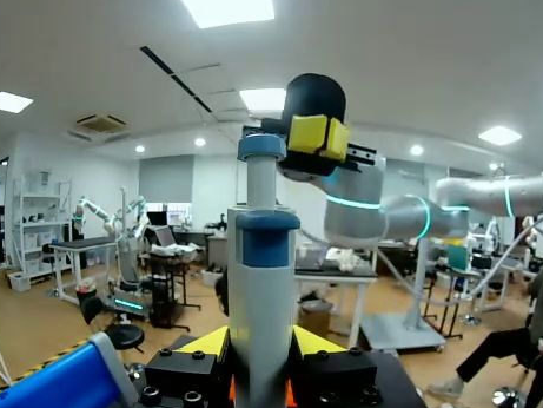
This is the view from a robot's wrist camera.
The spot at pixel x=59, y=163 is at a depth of 3.43 metres.
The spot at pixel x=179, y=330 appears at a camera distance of 2.08 metres.
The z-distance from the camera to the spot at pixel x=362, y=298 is 1.69 metres.
